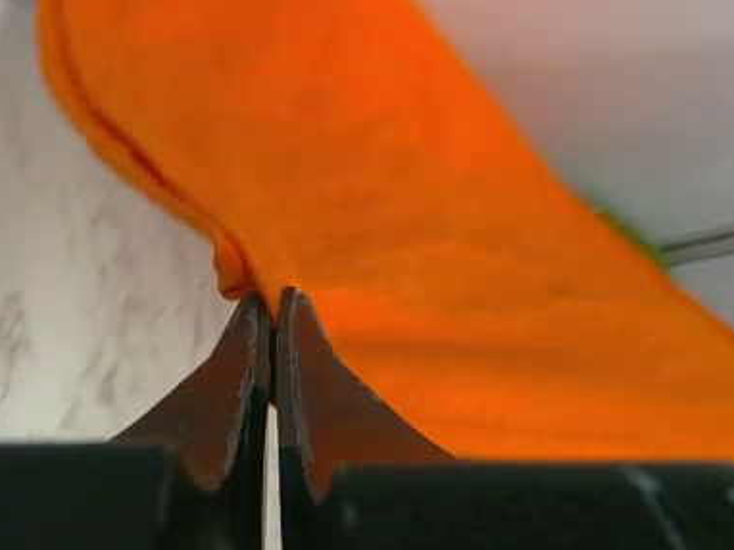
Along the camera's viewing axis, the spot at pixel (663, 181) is 81.2 cm out.
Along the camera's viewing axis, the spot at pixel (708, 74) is 62.4 cm out.
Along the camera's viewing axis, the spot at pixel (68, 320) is 52.0 cm out.
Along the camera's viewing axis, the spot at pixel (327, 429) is 8.3 cm out.
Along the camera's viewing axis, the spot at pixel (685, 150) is 74.6 cm out.
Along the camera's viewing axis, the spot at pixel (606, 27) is 56.9 cm out.
